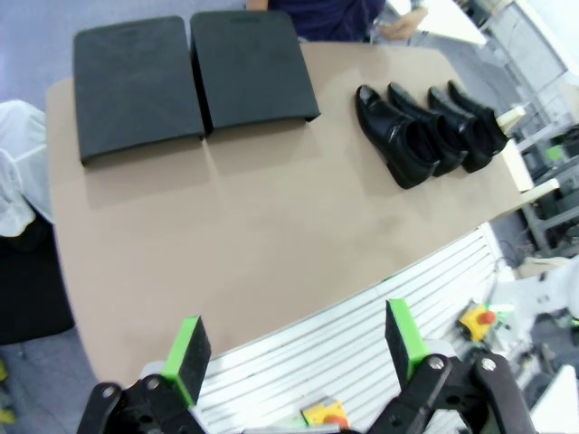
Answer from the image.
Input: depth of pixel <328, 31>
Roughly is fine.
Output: 79 cm.
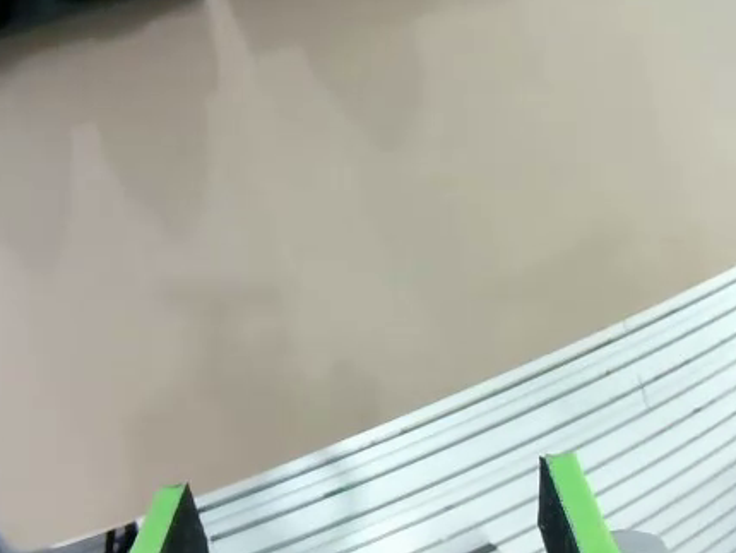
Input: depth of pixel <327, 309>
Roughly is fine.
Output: 43 cm.
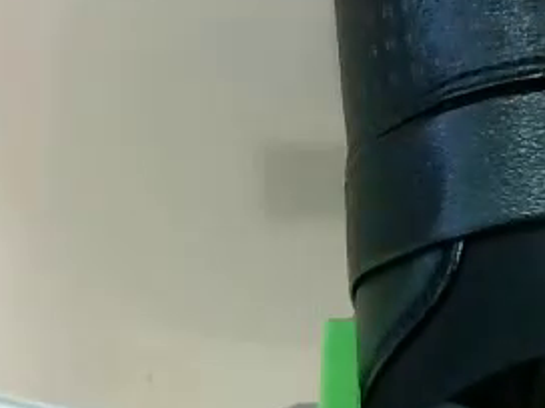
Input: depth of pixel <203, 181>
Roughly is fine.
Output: 26 cm.
